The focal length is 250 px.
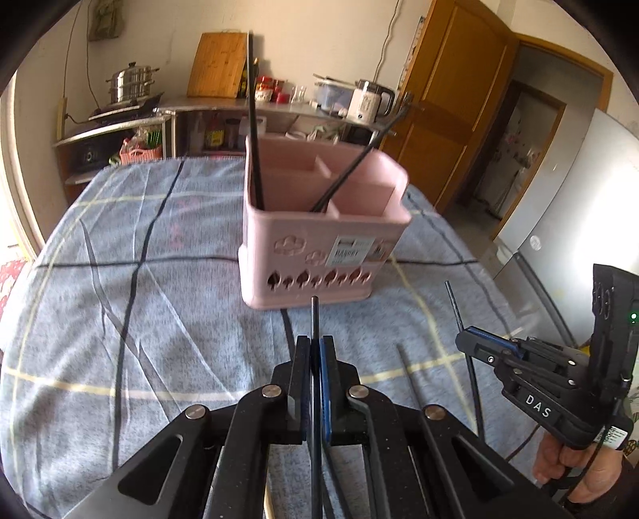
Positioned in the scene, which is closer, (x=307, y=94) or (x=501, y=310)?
(x=501, y=310)

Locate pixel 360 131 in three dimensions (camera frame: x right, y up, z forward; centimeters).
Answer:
(27.3, 92.9, 132.9)

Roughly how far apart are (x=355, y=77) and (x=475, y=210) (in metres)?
2.617

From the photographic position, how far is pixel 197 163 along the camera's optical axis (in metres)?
0.408

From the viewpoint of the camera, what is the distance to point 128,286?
207mm

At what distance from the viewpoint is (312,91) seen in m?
1.194

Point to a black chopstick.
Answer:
(315, 315)

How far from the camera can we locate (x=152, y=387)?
15.5 cm

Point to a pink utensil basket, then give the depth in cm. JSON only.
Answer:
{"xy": [323, 223], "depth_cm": 18.2}

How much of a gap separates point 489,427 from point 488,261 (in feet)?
7.677

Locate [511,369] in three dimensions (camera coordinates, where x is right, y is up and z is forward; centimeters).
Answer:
(12.7, -5.9, 11.5)

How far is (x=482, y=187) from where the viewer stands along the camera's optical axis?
2.690 m

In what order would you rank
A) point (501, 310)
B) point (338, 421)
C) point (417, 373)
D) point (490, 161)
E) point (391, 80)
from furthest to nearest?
point (490, 161)
point (391, 80)
point (501, 310)
point (417, 373)
point (338, 421)

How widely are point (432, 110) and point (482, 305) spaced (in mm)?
1364

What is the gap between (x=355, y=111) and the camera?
998 mm

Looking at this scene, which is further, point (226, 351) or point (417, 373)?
point (417, 373)

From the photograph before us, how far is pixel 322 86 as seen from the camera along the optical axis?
3.466ft

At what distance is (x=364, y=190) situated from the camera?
0.727 ft

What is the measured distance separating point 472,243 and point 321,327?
2463mm
